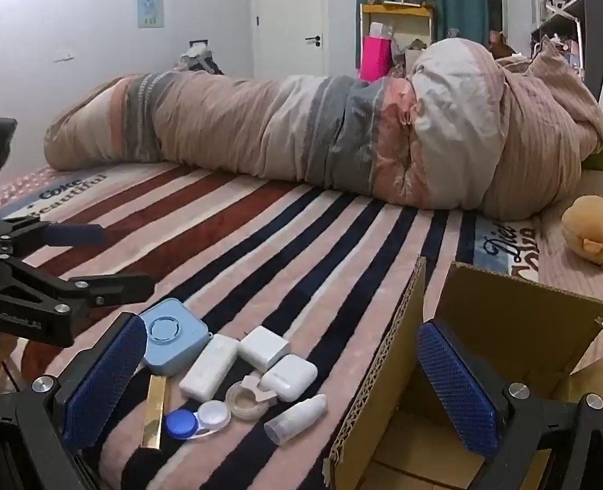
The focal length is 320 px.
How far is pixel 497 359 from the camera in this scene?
0.211 meters

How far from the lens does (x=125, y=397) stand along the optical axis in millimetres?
280

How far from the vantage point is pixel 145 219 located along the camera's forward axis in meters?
0.598

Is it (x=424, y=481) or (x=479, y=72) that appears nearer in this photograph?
(x=424, y=481)

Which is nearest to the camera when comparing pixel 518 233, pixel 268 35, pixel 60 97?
pixel 518 233

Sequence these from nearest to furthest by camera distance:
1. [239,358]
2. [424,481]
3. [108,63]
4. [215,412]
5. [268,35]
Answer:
[424,481] < [215,412] < [239,358] < [108,63] < [268,35]

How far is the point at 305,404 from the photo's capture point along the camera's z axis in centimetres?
27.5

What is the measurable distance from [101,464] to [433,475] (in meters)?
0.304

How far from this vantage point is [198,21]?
2.462m

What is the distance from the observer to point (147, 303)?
0.406m

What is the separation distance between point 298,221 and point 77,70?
2316mm

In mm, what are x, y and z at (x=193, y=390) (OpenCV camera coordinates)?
(-105, 147, 287)

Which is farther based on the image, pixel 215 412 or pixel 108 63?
pixel 108 63

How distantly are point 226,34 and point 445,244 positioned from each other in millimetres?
3346

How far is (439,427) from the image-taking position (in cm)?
25.3

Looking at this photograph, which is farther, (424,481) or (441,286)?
(441,286)

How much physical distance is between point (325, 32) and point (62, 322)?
3434 mm

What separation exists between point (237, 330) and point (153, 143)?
26.80 inches

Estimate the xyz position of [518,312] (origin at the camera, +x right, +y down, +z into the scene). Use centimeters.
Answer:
(15.5, 5.0, 18.8)

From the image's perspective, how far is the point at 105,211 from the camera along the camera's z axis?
62.4cm

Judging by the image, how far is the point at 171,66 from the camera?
2.437 metres

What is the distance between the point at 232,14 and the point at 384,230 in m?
3.394

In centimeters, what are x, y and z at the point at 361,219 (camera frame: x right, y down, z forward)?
(11.9, -5.0, 63.1)
